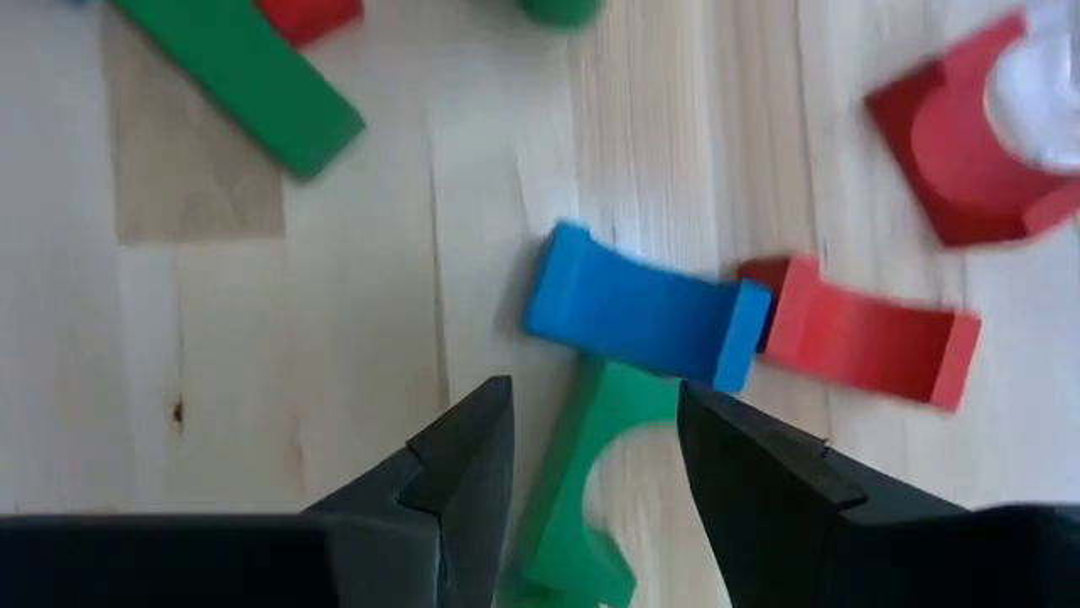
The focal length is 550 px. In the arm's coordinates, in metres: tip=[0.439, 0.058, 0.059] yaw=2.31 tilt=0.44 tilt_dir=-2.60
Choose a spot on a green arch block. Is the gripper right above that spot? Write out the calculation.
Green arch block: pixel (571, 573)
Going straight down, the gripper lands at: (581, 385)
Gap right in the image ≈ -0.003 m
Gap up in the image ≈ -0.048 m
Image right, in the arm's axes = (cos(yaw), sin(yaw)) = (cos(2.31), sin(2.31)) = (-0.674, 0.739)
Image up, in the arm's axes = (-sin(yaw), cos(yaw)) = (-0.739, -0.674)
Move = gap right * image right + gap up * image up = -0.003 * (-0.674, 0.739) + (-0.048) * (-0.739, -0.674) = (0.037, 0.030) m
Goal = tip + move = (0.439, 0.058) + (0.037, 0.030) = (0.476, 0.088) m
Length of the move = sqrt(0.037^2 + 0.030^2) = 0.048 m
Lined up (within 0.02 m)? 0.048 >= 0.02, so no
